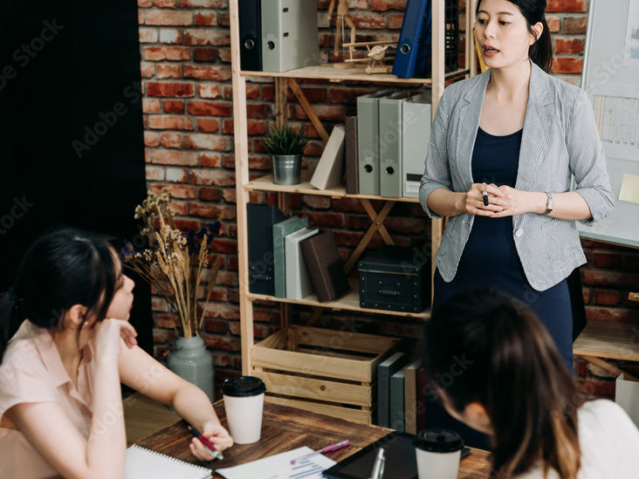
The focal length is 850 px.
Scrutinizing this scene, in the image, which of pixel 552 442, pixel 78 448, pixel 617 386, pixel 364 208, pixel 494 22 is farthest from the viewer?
pixel 364 208

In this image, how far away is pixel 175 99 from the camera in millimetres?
3650

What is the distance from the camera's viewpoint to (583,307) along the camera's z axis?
2889 millimetres

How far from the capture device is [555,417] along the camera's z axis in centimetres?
107

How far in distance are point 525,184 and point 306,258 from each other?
3.65 ft

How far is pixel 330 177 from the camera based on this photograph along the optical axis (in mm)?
3106

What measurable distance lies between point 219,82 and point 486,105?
1526 millimetres

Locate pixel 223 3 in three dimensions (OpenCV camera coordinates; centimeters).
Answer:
(-39, -95, 348)

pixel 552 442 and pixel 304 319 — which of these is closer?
pixel 552 442

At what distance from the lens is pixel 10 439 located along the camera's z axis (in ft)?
5.29

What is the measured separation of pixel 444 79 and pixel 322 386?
122 cm

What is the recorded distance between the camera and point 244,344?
10.9ft

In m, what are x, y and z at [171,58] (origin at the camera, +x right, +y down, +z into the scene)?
(-0.62, -0.76, 3.62)

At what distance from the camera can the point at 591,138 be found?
2.27 meters

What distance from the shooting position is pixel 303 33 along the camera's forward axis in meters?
3.15

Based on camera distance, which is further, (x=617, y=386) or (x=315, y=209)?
(x=315, y=209)

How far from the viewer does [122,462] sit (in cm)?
147

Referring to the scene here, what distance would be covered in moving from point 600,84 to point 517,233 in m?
0.69

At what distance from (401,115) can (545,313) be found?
0.91 m

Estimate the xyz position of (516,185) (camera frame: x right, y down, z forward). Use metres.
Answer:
(0.53, -0.15, 2.27)

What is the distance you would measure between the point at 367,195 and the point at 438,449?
1.72m

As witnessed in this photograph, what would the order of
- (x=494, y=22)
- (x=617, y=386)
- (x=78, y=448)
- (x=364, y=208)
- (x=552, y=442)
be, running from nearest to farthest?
(x=552, y=442), (x=78, y=448), (x=494, y=22), (x=617, y=386), (x=364, y=208)

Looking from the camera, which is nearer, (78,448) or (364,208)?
(78,448)
